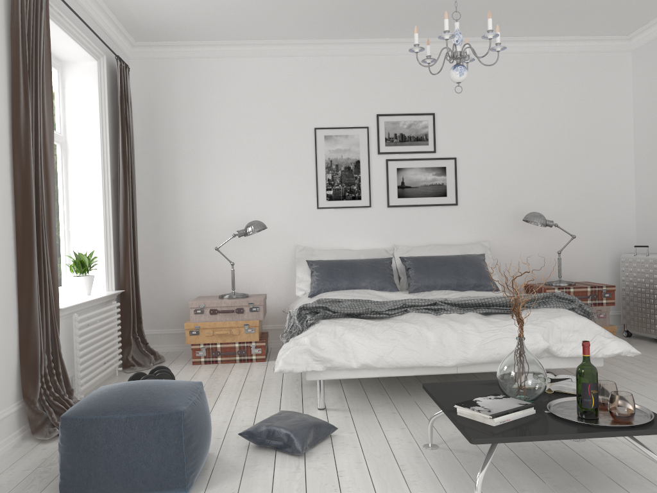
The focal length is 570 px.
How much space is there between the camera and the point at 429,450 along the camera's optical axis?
2.80 meters

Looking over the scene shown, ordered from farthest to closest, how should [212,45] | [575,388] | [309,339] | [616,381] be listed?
[212,45], [616,381], [309,339], [575,388]

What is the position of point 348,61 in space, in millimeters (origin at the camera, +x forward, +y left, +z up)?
(5716, -203, 1853)

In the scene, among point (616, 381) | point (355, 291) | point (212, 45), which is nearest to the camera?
point (616, 381)

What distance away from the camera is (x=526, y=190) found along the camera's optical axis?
583 cm

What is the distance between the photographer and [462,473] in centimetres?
253

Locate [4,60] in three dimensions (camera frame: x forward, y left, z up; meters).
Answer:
(3.15, 1.79, 1.03)

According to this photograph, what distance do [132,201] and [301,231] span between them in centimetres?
163

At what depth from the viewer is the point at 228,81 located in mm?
5650

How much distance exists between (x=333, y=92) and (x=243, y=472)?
160 inches

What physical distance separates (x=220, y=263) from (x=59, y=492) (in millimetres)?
3429

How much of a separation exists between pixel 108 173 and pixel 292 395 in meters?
2.50

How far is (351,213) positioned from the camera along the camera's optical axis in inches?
226

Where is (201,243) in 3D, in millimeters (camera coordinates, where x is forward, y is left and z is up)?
(5654, 1259, 29)

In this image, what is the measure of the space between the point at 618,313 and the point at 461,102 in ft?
8.91

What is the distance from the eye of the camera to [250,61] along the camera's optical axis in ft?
18.6

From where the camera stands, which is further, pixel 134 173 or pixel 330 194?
pixel 330 194

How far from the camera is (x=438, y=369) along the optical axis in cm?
349

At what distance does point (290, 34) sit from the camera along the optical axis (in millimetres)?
5456

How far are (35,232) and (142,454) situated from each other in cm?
167

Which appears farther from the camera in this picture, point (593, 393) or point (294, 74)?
point (294, 74)

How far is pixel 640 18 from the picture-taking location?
5339 millimetres

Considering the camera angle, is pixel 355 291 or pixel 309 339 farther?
pixel 355 291
